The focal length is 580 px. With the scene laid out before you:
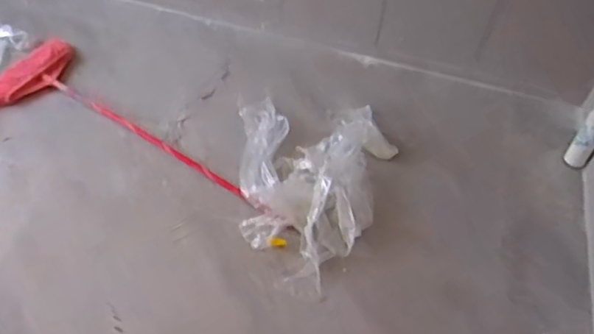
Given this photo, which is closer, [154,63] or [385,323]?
[385,323]

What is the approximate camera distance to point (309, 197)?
74.52 inches

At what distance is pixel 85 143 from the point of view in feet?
6.570

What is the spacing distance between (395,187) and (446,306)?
426 millimetres

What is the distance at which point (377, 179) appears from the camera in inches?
76.37

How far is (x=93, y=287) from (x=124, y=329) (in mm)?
162

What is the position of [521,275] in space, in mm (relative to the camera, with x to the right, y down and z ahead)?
(688, 333, 1790)

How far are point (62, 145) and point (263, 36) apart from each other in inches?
35.35

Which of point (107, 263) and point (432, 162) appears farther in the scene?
point (432, 162)

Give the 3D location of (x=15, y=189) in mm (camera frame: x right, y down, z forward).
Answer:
(-945, 75, 1957)

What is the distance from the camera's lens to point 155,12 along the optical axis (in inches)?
93.89

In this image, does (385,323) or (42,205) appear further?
(42,205)

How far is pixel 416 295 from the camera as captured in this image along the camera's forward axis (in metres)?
1.722

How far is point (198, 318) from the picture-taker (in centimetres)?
166.6

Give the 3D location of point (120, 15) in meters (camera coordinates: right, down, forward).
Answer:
(-0.721, -0.618, 2.385)

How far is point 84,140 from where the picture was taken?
2005mm

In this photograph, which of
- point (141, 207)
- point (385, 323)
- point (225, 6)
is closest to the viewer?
point (385, 323)

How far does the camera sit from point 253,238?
181.8 centimetres

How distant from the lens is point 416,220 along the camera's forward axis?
187.7 centimetres

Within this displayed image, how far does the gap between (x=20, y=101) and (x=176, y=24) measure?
2.240 ft

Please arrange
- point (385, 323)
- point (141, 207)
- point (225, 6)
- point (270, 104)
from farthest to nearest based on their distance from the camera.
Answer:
point (225, 6) > point (270, 104) > point (141, 207) > point (385, 323)

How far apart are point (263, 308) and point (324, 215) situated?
0.365m

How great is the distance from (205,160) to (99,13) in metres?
0.886
